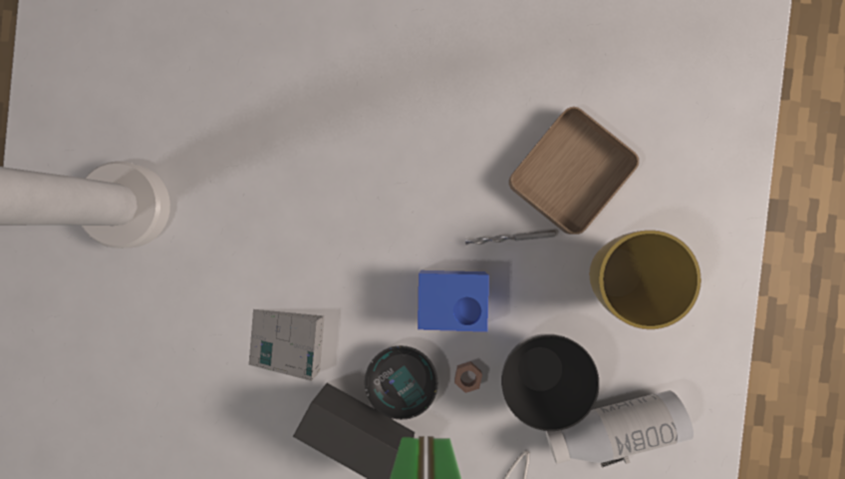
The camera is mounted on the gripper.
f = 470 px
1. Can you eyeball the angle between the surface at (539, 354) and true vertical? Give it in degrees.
around 90°
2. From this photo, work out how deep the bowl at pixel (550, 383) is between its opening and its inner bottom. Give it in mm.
around 46 mm
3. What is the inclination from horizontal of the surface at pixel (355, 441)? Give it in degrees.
around 0°
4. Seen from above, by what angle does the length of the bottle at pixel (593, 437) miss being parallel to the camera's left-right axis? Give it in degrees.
around 16°
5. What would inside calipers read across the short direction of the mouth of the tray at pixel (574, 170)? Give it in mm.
around 87 mm
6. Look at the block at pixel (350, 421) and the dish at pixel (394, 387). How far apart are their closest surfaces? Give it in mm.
around 7 mm
